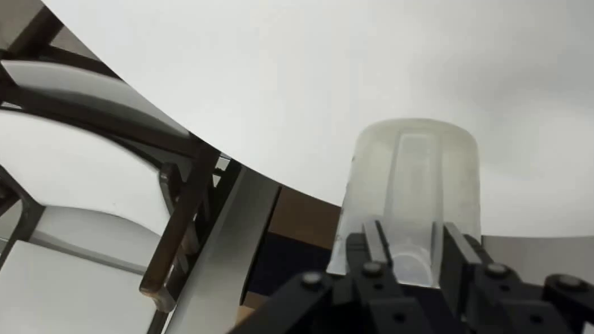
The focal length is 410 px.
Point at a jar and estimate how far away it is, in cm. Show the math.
Pixel: (416, 180)
Endpoints: (345, 191), (480, 211)
Apparent size = sqrt((480 - 345)^2 + (211 - 191)^2) = 136 px
Physical size: about 6.1 cm
Distance = focal length * physical size / apparent size = 410 * 6.1 / 136 = 18.4 cm
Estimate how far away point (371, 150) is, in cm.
20.0
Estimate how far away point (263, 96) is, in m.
0.426
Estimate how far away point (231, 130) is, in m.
0.475
